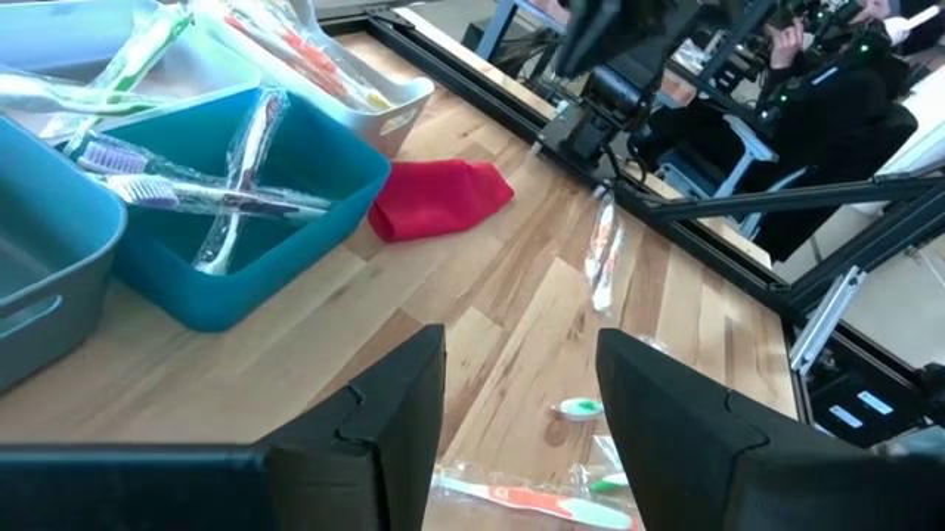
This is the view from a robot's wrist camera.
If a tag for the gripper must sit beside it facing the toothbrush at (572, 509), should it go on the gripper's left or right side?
right
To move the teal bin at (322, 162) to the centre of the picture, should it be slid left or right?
right
